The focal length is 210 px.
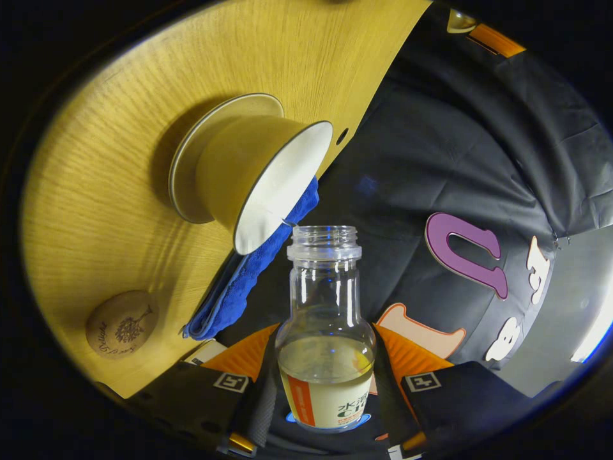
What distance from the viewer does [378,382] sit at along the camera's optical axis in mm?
72

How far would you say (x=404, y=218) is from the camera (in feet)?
1.631

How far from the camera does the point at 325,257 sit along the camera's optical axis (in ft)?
0.315

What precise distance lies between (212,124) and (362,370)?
173mm

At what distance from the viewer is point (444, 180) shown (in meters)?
0.514

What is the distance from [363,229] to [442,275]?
0.264 meters

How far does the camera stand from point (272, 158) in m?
0.083

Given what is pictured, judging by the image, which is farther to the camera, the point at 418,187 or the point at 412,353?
the point at 418,187

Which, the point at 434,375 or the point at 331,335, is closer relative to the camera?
the point at 434,375

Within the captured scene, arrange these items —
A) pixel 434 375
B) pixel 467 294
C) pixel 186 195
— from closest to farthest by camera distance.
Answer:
pixel 434 375 → pixel 186 195 → pixel 467 294

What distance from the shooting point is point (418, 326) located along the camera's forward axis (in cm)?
41.9

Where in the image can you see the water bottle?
(325,332)

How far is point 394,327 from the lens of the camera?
0.423 meters

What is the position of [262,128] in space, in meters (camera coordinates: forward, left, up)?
(0.093, 0.024, 0.060)

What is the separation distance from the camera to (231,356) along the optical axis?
0.086 m

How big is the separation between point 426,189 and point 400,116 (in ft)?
0.902

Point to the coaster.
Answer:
(122, 324)

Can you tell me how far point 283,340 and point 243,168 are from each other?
104 mm

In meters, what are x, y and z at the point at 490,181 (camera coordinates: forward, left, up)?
(0.497, -0.654, 0.212)
